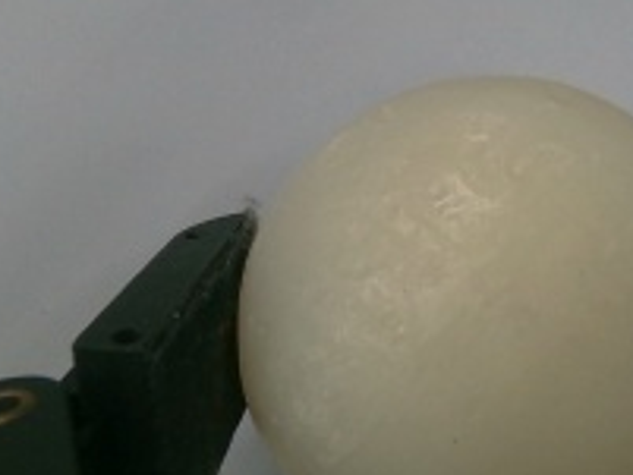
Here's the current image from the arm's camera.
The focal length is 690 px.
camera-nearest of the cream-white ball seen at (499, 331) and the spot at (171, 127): The cream-white ball seen at (499, 331)
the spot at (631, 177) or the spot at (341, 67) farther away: The spot at (341, 67)
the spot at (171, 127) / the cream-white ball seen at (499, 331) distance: 10.3 cm
